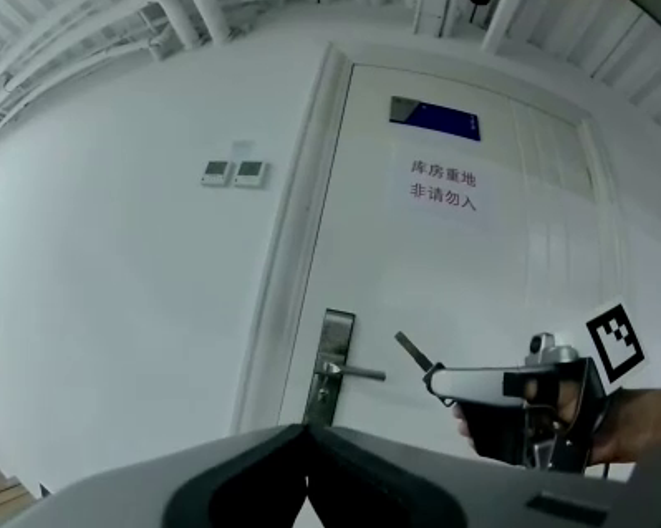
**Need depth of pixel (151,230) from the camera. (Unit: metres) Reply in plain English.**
Pixel (151,230) has a depth from the camera of 0.670 m.

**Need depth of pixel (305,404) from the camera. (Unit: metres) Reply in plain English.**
Pixel (305,404) has a depth from the camera of 0.532 m.

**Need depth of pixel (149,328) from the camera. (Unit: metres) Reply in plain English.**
Pixel (149,328) has a depth from the camera of 0.585 m.

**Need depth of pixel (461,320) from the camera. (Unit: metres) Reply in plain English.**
Pixel (461,320) has a depth from the camera of 0.575 m.

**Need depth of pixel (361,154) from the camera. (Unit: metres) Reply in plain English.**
Pixel (361,154) has a depth from the camera of 0.707 m.

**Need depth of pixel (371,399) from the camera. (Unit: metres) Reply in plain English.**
Pixel (371,399) has a depth from the camera of 0.532 m.

